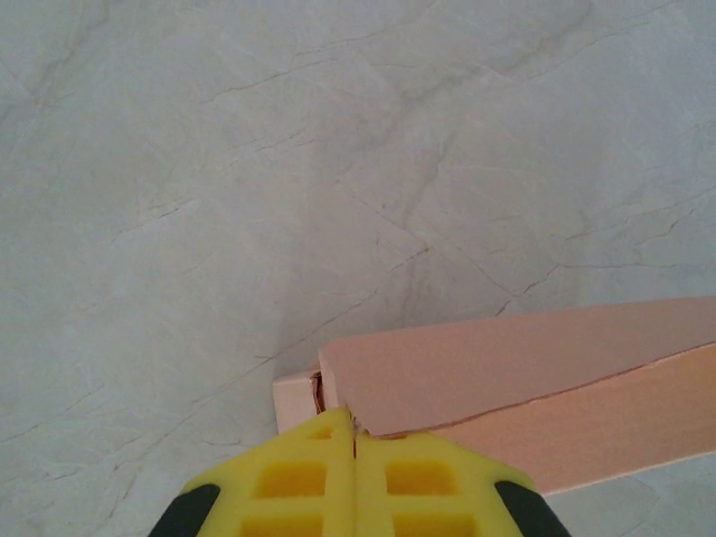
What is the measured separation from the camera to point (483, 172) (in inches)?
9.60

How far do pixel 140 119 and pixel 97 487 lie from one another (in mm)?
159

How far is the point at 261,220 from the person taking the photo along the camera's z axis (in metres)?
0.208

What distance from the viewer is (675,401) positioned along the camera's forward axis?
0.109 meters

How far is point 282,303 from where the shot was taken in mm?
207

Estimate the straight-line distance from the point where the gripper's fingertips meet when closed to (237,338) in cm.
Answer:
11.9

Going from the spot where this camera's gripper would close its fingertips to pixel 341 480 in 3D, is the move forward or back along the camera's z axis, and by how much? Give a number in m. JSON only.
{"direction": "back", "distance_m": 0.029}

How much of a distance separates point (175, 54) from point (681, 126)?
0.315 meters

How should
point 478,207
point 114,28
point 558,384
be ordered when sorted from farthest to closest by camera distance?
point 478,207 → point 114,28 → point 558,384

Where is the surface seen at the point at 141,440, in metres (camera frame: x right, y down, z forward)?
(-0.089, 0.072, 0.185)

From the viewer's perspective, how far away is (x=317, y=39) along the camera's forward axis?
0.738 ft

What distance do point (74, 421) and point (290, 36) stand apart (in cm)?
20.3

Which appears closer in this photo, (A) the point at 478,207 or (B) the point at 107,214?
(B) the point at 107,214

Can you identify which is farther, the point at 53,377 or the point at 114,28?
the point at 114,28

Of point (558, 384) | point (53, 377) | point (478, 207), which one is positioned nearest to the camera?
point (558, 384)

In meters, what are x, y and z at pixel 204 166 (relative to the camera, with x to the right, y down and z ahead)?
(-0.068, -0.048, 0.203)

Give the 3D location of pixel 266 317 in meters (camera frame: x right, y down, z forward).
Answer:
(-0.039, 0.022, 0.204)

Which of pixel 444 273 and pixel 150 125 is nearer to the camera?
pixel 150 125

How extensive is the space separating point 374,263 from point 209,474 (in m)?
0.162

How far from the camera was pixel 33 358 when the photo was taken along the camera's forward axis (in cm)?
17.7

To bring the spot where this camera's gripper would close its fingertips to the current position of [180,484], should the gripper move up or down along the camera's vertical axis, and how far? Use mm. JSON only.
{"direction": "down", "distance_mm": 57}

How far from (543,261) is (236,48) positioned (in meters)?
0.198

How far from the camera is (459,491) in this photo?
6.3 cm

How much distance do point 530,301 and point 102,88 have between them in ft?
0.782

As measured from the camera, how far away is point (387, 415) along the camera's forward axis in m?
0.084

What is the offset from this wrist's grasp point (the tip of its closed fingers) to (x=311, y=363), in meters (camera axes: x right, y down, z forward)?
(-0.020, 0.009, 0.114)

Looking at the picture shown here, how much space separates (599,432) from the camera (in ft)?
0.343
